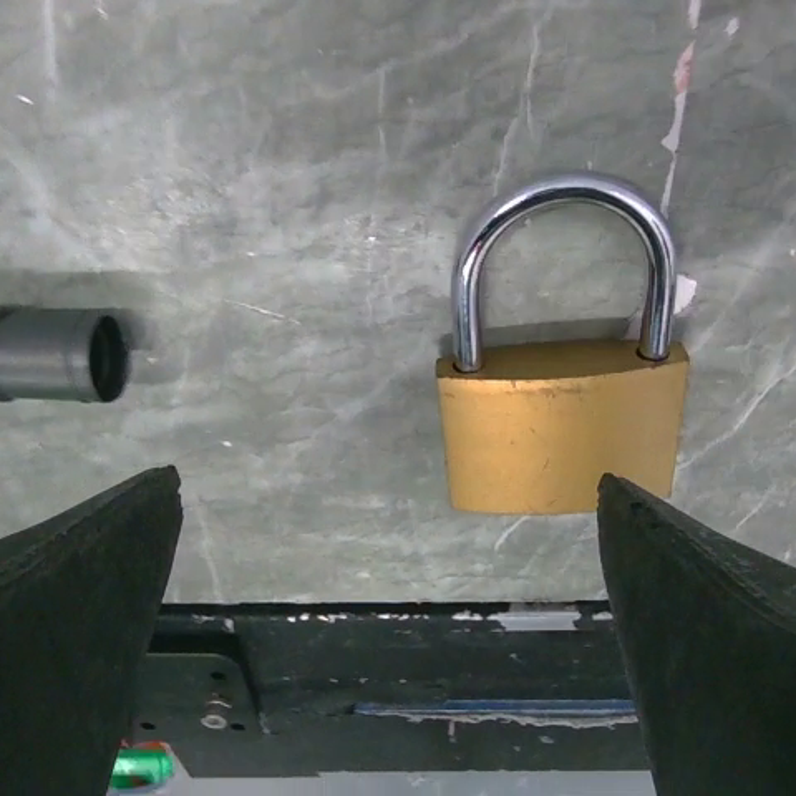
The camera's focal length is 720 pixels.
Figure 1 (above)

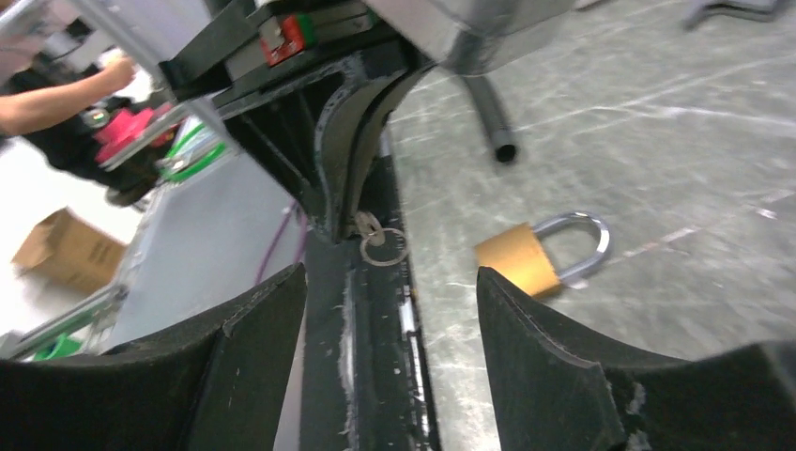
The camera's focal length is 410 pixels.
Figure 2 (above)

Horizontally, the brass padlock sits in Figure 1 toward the right.
